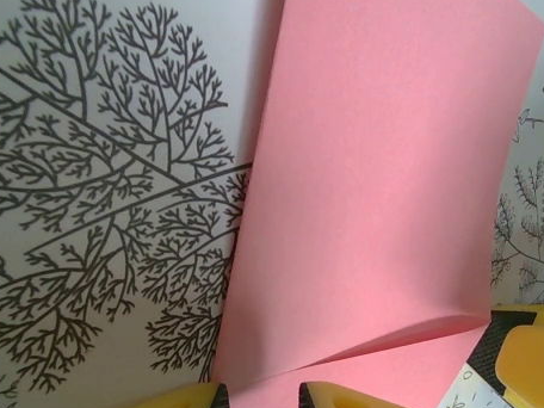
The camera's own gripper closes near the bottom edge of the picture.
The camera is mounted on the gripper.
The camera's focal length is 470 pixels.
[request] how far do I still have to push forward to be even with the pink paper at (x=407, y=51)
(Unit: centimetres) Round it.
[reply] 4 cm.
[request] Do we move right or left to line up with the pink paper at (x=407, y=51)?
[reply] Right.
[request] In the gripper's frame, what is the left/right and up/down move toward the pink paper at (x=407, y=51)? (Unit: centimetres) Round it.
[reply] Right: 3 cm / up: 6 cm.
